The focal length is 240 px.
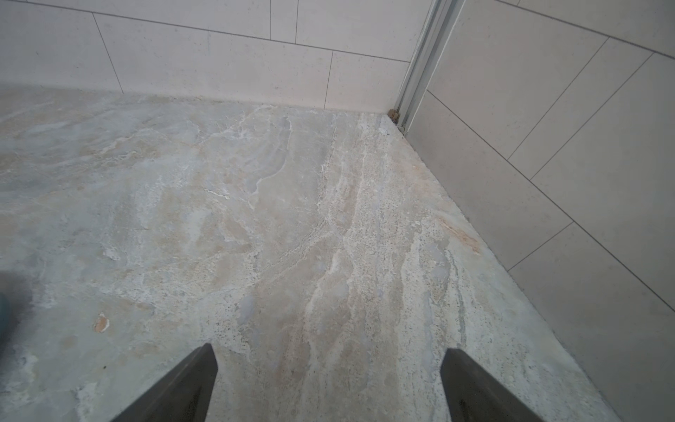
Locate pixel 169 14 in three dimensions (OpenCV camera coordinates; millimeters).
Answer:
(-198, -247, 299)

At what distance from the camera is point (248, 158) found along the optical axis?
286mm

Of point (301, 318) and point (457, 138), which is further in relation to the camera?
point (457, 138)

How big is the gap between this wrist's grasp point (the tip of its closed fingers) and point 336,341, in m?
0.081

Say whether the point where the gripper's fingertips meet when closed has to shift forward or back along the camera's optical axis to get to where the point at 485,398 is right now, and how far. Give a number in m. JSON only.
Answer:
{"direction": "back", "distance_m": 0.026}

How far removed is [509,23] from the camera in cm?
26.6

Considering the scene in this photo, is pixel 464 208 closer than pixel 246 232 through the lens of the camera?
No

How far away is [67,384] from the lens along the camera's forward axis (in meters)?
0.131

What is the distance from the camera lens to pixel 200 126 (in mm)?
314

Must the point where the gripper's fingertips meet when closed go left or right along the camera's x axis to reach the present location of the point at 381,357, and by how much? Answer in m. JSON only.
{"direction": "right", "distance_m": 0.038}

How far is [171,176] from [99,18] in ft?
0.719

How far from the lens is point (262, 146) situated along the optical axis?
0.308 metres

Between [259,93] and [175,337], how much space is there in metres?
0.352

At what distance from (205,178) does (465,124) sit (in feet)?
1.102

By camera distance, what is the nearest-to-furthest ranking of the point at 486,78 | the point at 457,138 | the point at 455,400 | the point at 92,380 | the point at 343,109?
1. the point at 455,400
2. the point at 92,380
3. the point at 486,78
4. the point at 457,138
5. the point at 343,109

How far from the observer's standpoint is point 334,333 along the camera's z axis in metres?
0.174

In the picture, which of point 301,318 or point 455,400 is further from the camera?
point 301,318

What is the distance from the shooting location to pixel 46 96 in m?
0.304

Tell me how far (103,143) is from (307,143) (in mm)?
231

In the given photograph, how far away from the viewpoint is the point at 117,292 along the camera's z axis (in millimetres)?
166

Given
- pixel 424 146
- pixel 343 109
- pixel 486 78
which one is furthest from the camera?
pixel 343 109

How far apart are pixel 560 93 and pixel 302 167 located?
0.872 ft

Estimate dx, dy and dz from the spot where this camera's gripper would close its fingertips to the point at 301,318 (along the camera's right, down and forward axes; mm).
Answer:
(-19, 15, 81)

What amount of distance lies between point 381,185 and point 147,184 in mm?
254

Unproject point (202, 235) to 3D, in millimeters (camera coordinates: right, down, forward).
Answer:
(-109, 9, 206)

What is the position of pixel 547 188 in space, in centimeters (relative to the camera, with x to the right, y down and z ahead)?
(21.9, -3.3, 23.4)

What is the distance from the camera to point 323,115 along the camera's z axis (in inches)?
15.79
